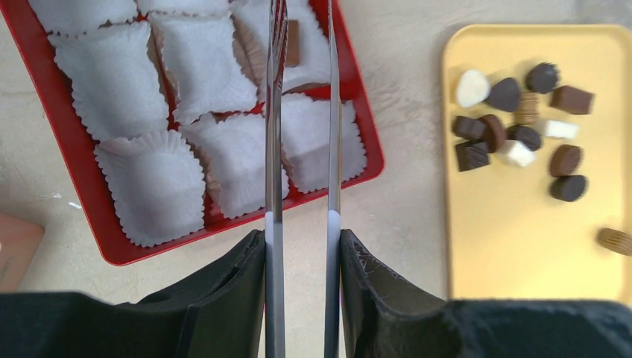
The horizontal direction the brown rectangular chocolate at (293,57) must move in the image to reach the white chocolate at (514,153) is right.
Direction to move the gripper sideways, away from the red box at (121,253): right.
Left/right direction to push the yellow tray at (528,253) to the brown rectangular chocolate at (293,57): left.
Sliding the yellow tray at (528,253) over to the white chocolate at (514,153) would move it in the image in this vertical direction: up.
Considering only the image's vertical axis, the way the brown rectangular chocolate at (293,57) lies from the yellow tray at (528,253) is up.
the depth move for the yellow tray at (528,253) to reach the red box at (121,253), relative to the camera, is closer
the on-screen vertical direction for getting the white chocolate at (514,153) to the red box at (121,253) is down
